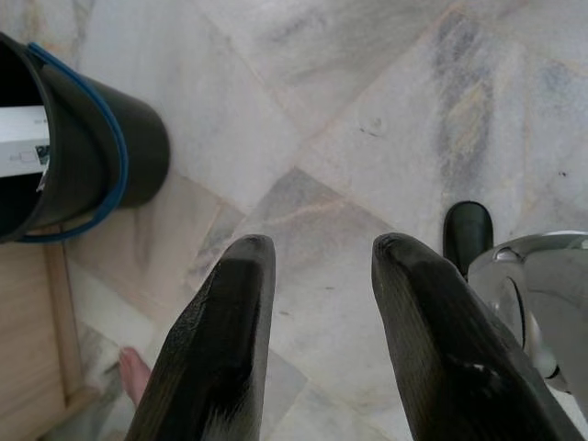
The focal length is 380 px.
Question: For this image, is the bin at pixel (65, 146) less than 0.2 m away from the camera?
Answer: no

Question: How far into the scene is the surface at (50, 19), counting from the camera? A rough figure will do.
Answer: That's 77 cm.

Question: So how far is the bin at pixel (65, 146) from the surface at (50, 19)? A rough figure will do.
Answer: ~49 cm

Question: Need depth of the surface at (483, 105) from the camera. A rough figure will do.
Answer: Around 56 cm.

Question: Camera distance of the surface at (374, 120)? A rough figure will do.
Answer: It's 60 cm away.

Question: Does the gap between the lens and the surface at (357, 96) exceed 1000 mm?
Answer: no

